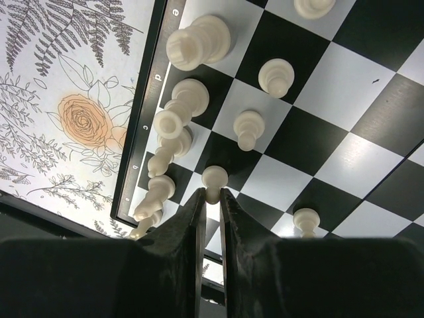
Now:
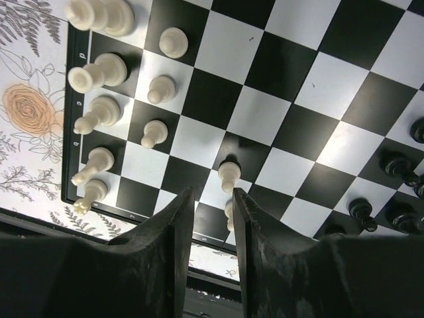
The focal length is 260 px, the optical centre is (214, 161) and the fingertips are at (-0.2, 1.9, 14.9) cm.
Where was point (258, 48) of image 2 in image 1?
[380, 92]
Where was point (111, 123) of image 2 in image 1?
[181, 155]
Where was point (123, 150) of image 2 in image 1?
[187, 180]
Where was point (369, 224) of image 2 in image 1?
out of view
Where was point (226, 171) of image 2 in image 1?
[305, 220]
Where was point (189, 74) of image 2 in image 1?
[284, 112]
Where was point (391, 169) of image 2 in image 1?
out of view
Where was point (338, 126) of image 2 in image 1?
out of view
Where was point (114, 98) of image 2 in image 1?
[188, 128]
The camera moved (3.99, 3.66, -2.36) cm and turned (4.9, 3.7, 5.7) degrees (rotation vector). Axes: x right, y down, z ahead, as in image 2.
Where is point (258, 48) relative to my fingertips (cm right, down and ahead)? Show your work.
Same point in image 1: (380, 92)
Lens distortion: small
Without the rotation = (380, 92) rotated by (-4.9, -3.7, -5.7) degrees = (348, 103)
Parallax in x = 348 - 258 = 90 px
Pixels from centre = 348 - 214 = 134 px
Depth = (focal length × move right - pixels from centre × move ahead) / parallax = (260 × 3.99 - 134 × (-2.36)) / 90 = (1037.4 - (-316.24)) / 90 = 1353.64 / 90 = 15.0 cm
Right of the camera = (x - centre x) × depth / focal length = (258 - 214) × 15.0 / 260 = 2.5 cm
Down from the camera = (y - centre y) × depth / focal length = (48 - 161) × 15.0 / 260 = -6.5 cm
From the fingertips = (right, down, depth) - fingertips = (2.5, -6.5, 15.0) - (-0.2, 1.9, 14.9) = (2.7, -8.4, 0.1) cm
If I closed now, would that point be between the fingertips? no
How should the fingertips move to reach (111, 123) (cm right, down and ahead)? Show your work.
Same point in image 1: (181, 155)
Lens distortion: small
Without the rotation = (181, 155) rotated by (-4.9, -3.7, -5.7) degrees = (164, 181)
Parallax in y = 181 - 123 = 58 px
Pixels from centre = 181 - 161 = 20 px
Depth = (focal length × move down - pixels from centre × move ahead) / parallax = (260 × 3.66 - 20 × (-2.36)) / 58 = (951.6 - (-47.2)) / 58 = 998.8 / 58 = 17.2 cm
Right of the camera = (x - centre x) × depth / focal length = (111 - 214) × 17.2 / 260 = -6.8 cm
Down from the camera = (y - centre y) × depth / focal length = (123 - 161) × 17.2 / 260 = -2.5 cm
From the fingertips = (right, down, depth) - fingertips = (-6.8, -2.5, 17.2) - (-0.2, 1.9, 14.9) = (-6.6, -4.4, 2.3) cm
If I closed now, would that point be between the fingertips? no
